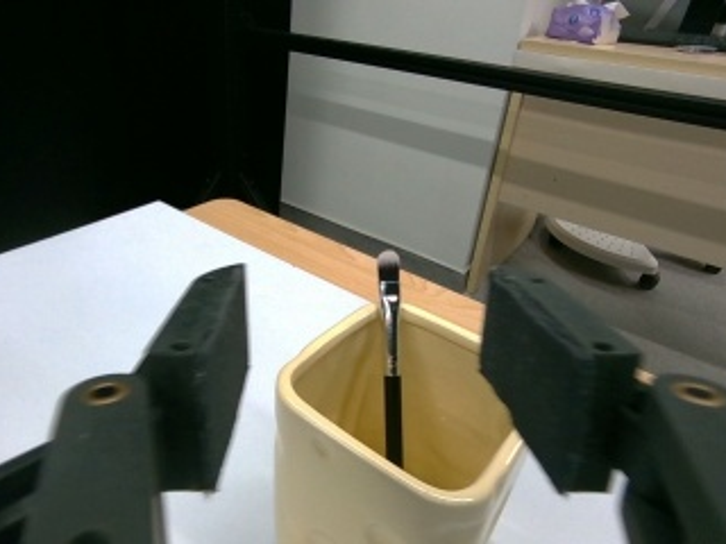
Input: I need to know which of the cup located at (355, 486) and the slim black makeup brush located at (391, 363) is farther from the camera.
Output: The slim black makeup brush
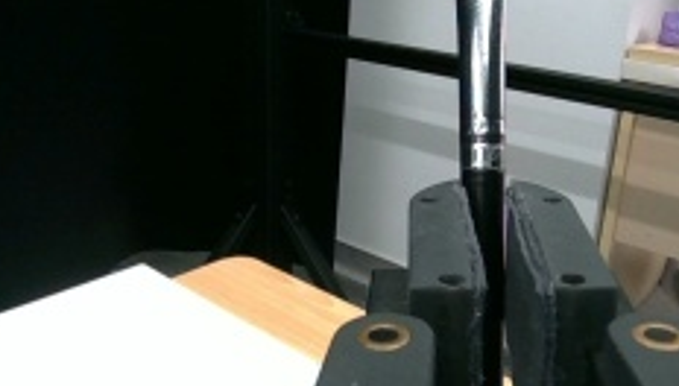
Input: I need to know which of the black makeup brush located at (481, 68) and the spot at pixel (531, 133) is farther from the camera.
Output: The spot at pixel (531, 133)
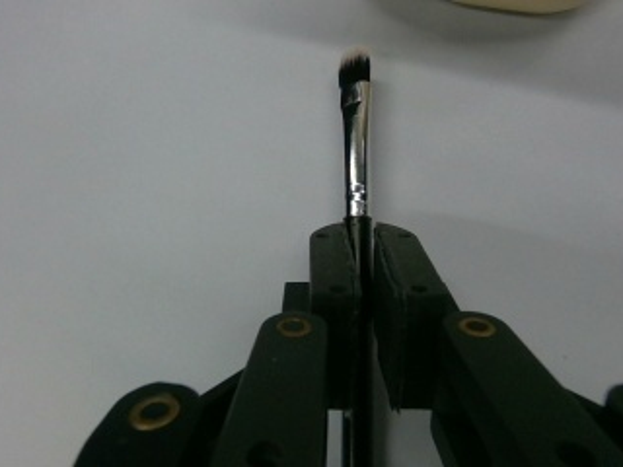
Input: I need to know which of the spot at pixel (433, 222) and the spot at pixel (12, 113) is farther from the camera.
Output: The spot at pixel (12, 113)
